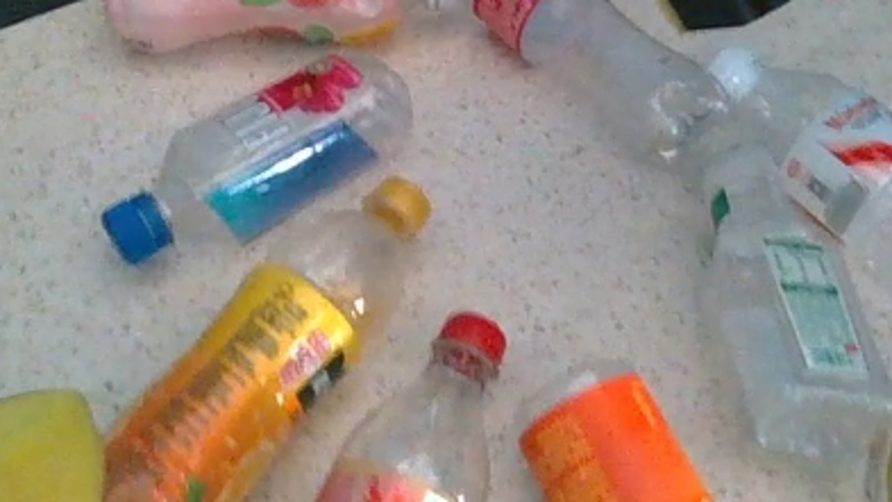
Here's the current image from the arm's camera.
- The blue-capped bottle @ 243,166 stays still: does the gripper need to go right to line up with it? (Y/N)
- N
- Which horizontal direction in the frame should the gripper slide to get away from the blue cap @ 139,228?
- right
